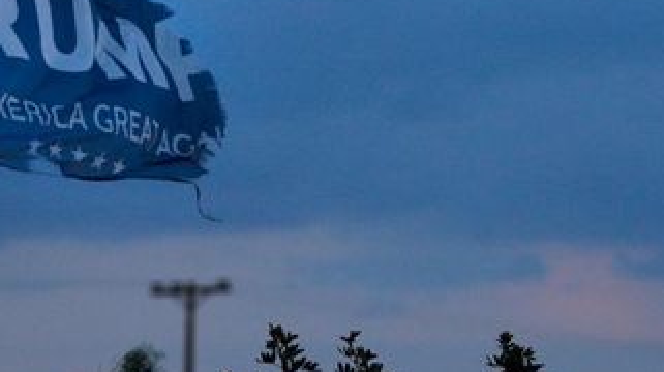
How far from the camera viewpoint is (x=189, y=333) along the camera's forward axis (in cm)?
4434

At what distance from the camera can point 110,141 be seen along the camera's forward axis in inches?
694

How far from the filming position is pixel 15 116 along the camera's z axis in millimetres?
16930

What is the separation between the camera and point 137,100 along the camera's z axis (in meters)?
18.0

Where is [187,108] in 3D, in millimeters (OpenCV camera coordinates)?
(-1278, -685, 18490)

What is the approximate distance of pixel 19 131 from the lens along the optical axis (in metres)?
16.9

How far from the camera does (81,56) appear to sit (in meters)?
17.7

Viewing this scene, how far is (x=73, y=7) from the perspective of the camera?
58.7 feet

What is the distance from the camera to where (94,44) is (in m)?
17.9

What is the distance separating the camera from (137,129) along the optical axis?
17905mm
